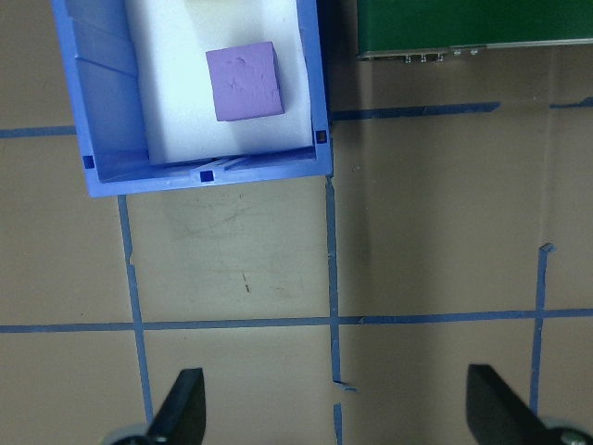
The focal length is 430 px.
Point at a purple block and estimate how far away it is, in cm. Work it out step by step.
Position in the image: (244, 73)
Edge pixels: (239, 47), (250, 118)
Size in pixels = √((250 − 239)² + (118 − 47)²) = 72 px
True size ≈ 6.0 cm
Distance = focal length × true size / size in pixels = 430 × 6.0 / 72 = 35.8 cm
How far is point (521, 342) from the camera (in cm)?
50.7
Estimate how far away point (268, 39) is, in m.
0.420
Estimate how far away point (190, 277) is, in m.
0.516
